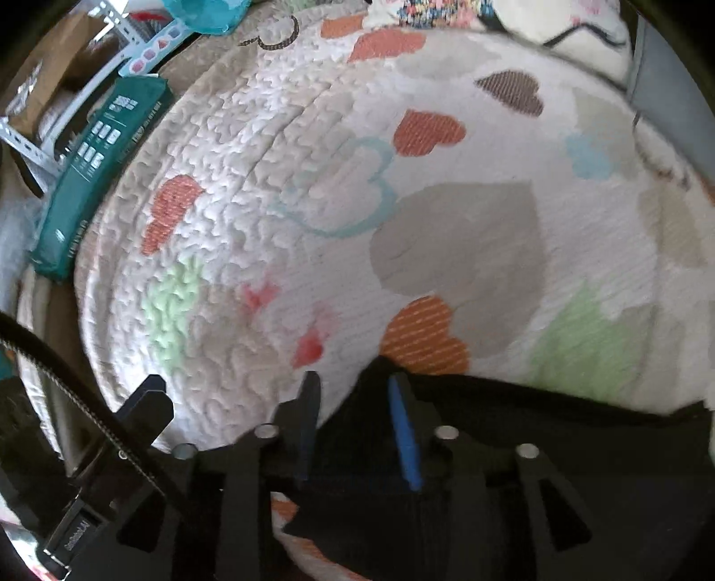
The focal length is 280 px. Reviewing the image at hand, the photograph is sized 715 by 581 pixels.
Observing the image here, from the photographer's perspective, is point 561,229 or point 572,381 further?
point 561,229

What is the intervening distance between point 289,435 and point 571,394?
156mm

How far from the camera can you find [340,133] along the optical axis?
0.654ft

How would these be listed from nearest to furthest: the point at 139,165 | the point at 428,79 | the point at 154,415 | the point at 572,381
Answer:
the point at 154,415, the point at 572,381, the point at 428,79, the point at 139,165

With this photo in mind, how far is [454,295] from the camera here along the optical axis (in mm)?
153

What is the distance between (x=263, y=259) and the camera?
185mm

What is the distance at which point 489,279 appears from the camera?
15.0 cm

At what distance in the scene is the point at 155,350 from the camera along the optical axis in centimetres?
19.6

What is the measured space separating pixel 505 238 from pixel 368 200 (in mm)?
96

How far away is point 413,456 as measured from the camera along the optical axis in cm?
7.3

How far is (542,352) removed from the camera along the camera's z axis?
0.432ft

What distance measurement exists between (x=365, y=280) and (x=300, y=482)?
123 millimetres

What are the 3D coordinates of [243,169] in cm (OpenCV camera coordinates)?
(-9.9, -12.6, 21.2)

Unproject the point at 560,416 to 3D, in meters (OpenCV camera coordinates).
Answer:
(0.120, 0.063, 0.116)

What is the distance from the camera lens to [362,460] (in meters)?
0.140

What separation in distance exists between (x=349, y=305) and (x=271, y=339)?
5.4 cm

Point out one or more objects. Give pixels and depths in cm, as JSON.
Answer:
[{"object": "heart-patterned quilt", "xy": [312, 201], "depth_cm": 19.0}]

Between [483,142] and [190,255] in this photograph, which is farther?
[190,255]
